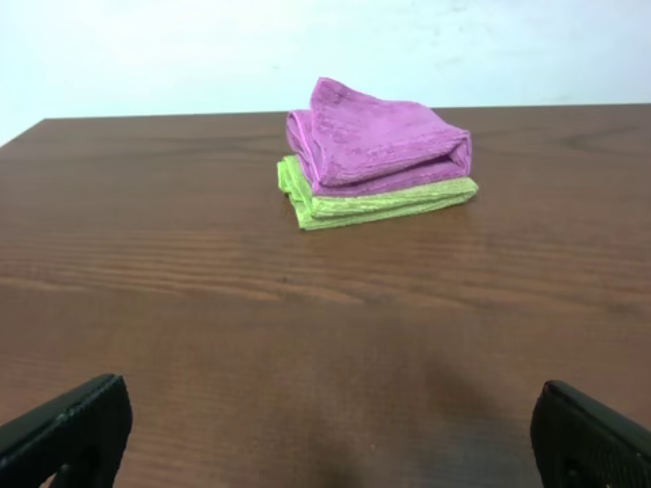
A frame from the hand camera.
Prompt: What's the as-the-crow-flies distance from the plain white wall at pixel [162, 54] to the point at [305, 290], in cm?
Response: 46.4 cm

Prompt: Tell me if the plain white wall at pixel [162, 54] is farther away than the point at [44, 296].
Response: yes

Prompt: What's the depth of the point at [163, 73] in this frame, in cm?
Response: 62.9 cm

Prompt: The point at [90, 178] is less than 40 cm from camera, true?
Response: no

